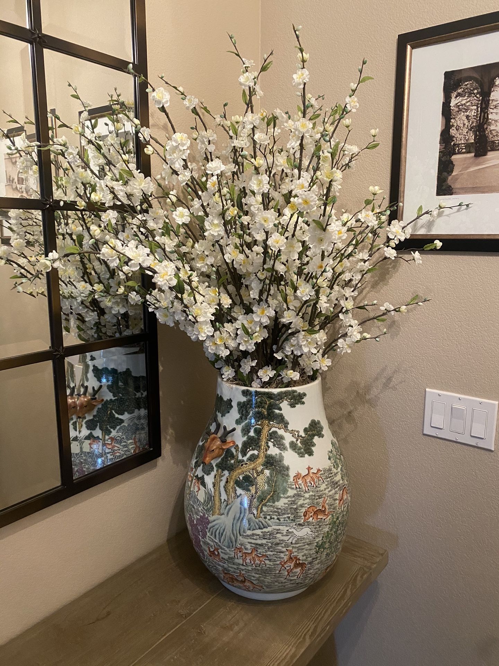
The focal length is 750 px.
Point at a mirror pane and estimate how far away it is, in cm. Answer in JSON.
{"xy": [73, 108], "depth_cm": 150.2}
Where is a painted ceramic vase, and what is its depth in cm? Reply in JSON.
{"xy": [266, 491], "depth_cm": 152.8}
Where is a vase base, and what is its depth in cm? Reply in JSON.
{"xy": [263, 594], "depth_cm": 160.4}
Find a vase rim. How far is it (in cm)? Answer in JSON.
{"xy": [276, 390], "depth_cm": 155.9}
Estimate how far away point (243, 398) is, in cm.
157.3
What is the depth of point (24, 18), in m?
1.408
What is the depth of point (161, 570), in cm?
174.4
